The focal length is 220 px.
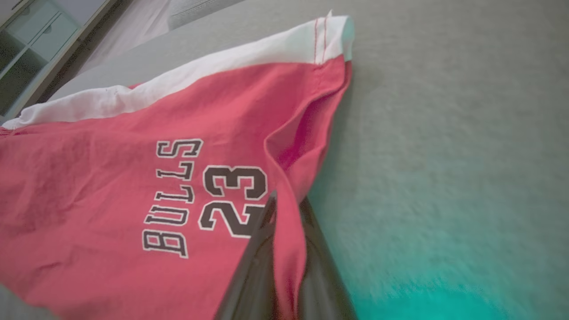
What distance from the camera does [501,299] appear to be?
2.51 inches

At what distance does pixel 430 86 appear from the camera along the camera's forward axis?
101 mm

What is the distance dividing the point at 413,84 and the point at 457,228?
0.069m

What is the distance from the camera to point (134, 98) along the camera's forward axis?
17.2 cm

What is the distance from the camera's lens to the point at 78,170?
0.530 feet

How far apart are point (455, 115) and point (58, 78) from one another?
2769 millimetres

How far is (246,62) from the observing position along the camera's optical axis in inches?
5.08

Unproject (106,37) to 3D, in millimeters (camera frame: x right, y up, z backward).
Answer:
(-1573, 1245, -1853)

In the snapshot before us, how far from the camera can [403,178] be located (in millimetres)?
89

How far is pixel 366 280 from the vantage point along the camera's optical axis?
8.0cm

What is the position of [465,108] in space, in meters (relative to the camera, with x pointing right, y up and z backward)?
(0.077, 0.029, -0.091)

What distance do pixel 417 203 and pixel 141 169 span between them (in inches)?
6.04

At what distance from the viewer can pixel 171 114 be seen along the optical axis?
0.147 meters

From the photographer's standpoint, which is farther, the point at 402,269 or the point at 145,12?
the point at 145,12

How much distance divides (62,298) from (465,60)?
254 mm

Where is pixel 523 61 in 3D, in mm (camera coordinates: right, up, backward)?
(106, 52, -90)

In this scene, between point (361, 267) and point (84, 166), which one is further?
point (84, 166)

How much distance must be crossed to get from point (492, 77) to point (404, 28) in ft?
0.184

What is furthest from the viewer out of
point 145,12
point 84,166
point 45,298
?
point 145,12

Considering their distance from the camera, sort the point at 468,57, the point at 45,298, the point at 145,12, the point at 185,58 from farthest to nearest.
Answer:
the point at 145,12
the point at 185,58
the point at 45,298
the point at 468,57

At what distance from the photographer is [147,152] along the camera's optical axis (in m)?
0.138

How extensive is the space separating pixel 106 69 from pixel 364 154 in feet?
1.301
